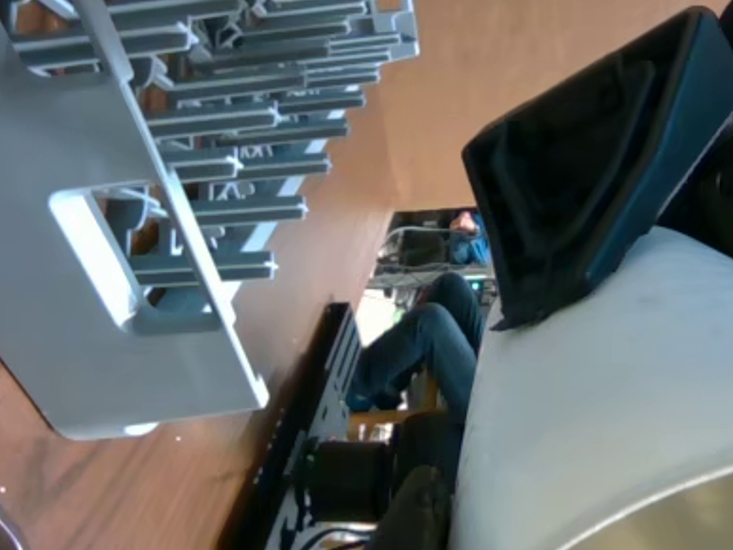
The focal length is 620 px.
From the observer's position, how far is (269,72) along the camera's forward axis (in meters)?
0.39

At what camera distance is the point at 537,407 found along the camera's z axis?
7.5 centimetres

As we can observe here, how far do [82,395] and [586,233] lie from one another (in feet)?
0.79

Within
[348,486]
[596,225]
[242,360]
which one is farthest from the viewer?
[348,486]

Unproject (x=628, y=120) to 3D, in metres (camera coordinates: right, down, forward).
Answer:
(0.048, -0.029, 0.108)

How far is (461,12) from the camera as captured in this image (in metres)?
0.81

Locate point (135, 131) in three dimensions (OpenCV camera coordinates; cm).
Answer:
(-7.0, -4.4, 20.0)

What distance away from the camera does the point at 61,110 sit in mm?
199

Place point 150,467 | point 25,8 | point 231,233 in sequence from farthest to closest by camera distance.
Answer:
point 231,233 > point 150,467 > point 25,8

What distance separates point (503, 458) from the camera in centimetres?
7.1

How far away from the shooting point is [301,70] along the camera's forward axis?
1.275 ft

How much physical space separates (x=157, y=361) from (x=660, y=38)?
0.710 ft

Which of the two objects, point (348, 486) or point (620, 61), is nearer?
point (620, 61)

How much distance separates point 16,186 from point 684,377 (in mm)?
217

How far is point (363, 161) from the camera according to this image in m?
0.81

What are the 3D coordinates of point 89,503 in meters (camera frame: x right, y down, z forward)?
(-0.131, 0.109, 0.311)

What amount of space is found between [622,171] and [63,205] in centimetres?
18.7

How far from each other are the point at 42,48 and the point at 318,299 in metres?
0.44

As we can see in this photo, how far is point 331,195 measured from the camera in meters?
0.68

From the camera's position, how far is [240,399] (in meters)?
0.27

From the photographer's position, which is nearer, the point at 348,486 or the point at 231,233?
the point at 231,233

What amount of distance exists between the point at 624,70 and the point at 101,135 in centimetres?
15.7

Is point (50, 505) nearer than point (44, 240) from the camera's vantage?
No
